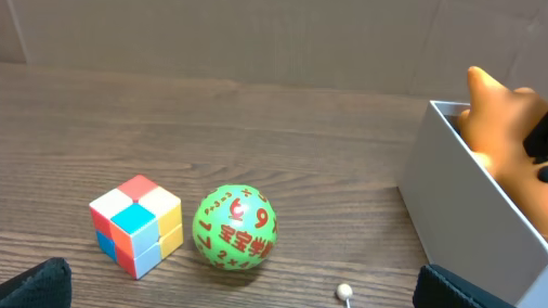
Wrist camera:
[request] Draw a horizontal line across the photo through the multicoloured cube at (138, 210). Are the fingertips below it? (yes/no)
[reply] yes
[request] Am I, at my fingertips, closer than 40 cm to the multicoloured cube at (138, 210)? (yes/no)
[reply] yes
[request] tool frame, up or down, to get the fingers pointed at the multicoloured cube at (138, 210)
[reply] down
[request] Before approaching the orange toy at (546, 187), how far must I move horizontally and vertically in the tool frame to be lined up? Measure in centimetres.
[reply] right 20.9 cm, down 5.6 cm
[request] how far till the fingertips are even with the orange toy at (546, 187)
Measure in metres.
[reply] 0.136 m
